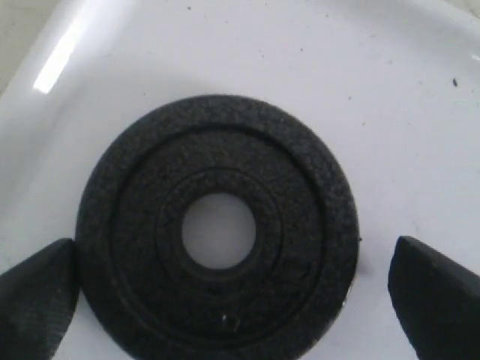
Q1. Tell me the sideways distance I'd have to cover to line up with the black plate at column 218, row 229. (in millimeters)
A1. 6 mm to the left

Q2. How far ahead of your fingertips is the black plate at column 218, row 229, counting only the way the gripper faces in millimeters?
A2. 9 mm

